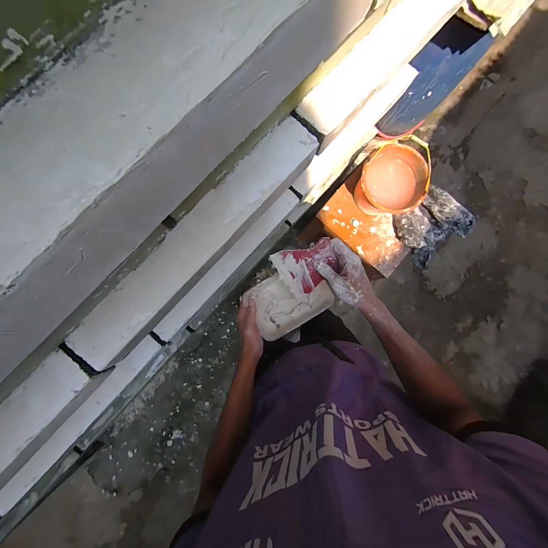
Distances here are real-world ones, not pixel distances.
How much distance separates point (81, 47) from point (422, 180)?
1120 millimetres

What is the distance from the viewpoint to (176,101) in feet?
0.525

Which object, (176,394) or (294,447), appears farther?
(176,394)

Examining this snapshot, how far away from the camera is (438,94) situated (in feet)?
3.812

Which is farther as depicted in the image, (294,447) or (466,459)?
(294,447)

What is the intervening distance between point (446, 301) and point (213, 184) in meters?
1.749

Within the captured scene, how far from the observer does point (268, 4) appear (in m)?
0.169

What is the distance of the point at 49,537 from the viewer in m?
1.257

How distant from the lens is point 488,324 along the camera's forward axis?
1533 millimetres

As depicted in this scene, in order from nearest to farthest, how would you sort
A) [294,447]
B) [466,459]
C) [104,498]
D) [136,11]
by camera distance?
[136,11] < [466,459] < [294,447] < [104,498]

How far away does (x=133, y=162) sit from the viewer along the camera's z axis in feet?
0.511

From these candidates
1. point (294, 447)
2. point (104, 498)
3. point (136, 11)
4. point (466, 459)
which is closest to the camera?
point (136, 11)

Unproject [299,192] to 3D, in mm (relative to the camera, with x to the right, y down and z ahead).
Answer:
(82, -268, 755)

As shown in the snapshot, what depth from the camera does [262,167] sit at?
45.6 cm

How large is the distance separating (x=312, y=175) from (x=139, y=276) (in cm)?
84.9

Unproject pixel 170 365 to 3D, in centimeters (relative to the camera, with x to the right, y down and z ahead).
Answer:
(-62.3, 55.5, 139.4)

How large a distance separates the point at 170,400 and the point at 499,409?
1.874 m

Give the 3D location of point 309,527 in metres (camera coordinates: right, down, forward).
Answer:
(0.032, 0.227, 0.206)

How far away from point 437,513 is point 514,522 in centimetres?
5.2

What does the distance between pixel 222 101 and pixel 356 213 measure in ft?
3.414

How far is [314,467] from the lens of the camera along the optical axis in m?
0.258

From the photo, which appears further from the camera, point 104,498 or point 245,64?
point 104,498

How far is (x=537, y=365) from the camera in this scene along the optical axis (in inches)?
54.36
